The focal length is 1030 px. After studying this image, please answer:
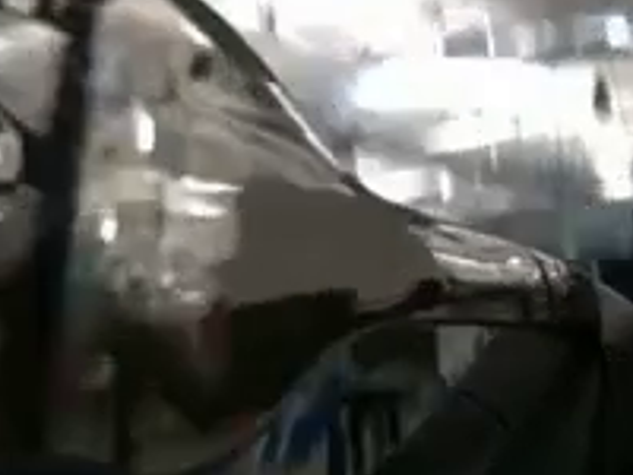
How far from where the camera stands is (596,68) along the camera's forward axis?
4659 mm

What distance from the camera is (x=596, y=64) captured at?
4657 millimetres

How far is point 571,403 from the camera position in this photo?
0.233 feet

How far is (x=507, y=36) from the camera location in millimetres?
4704
